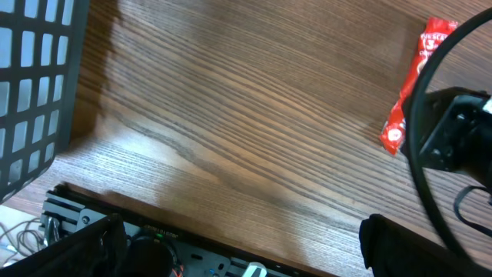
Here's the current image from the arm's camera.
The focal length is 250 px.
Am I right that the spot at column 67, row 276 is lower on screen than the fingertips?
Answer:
Yes.
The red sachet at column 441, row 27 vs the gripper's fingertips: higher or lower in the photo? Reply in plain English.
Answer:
In the photo, the red sachet at column 441, row 27 appears higher than the gripper's fingertips.
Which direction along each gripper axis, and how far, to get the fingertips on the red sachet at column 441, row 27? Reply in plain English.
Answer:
Approximately 212 mm to the right, 63 mm up and 224 mm forward.
